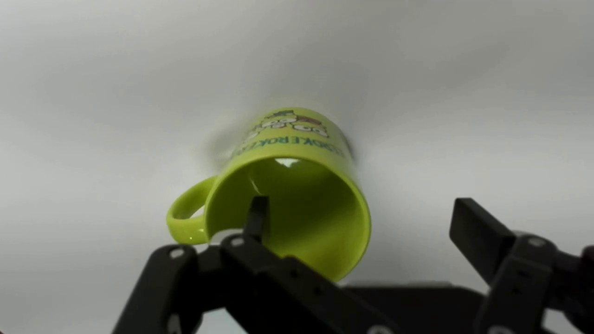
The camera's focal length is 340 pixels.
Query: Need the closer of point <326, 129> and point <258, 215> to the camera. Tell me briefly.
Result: I'd say point <258, 215>.
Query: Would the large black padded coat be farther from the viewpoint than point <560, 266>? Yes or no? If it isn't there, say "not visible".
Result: not visible
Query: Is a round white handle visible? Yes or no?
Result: No
